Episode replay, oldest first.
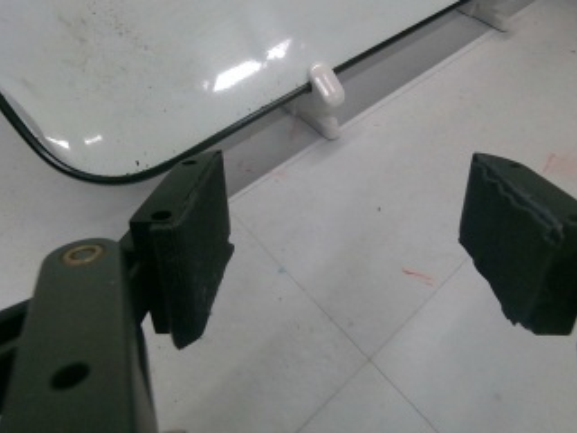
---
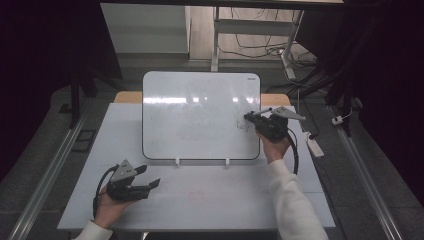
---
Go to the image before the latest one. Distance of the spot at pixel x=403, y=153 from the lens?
204 mm
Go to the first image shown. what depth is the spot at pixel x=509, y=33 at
269 mm
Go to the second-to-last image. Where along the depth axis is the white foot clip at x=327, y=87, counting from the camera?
185 mm
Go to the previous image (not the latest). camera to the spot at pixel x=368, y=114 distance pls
221 mm
